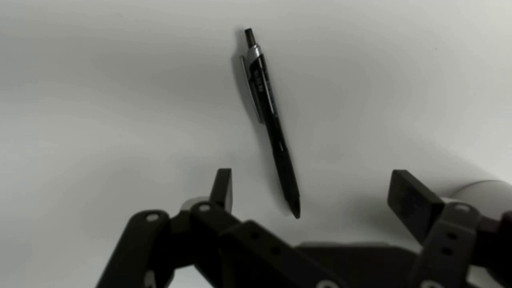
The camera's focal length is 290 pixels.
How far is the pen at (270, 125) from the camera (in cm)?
20.9
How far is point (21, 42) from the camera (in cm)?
18.9
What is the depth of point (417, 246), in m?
0.244
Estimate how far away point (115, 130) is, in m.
0.210
